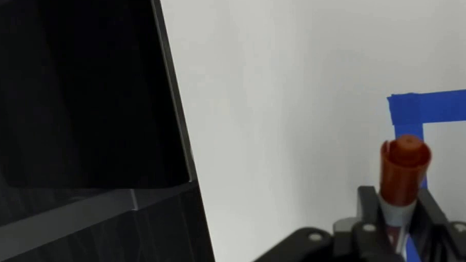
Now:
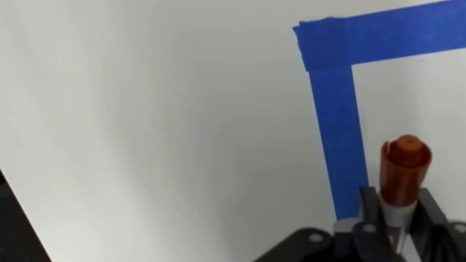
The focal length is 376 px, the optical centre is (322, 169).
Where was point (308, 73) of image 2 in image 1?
[393, 126]
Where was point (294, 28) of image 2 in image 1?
[388, 97]
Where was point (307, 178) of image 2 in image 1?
hidden
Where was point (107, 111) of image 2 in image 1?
[266, 138]
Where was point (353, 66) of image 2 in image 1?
[424, 124]
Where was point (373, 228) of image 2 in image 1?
on the gripper
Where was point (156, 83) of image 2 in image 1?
[298, 123]
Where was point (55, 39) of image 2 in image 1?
[247, 93]
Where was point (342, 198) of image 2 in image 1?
hidden
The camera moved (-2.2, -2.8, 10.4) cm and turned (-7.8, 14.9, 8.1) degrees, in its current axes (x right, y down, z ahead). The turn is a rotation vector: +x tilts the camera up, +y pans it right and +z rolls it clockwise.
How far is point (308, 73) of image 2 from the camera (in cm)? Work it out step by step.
In image 1: (393, 126)
Lens distortion: small
Without the rotation = (393, 126) rotated by (7.8, -14.9, -8.1) degrees = (285, 71)
Disparity in x = 285 - 308 = -23 px
Pixels from centre = 285 - 322 = -37 px
Depth = (focal length × move right - pixels from centre × move ahead) / disparity = (376 × (-2.2) - (-37) × 10.4) / (-23) = (-827.2 - (-384.8)) / (-23) = -442.4 / (-23) = 19.2 cm
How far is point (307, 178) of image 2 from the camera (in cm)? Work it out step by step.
In image 1: hidden, so can't triangulate
Estimated depth ≈ 22.7 cm
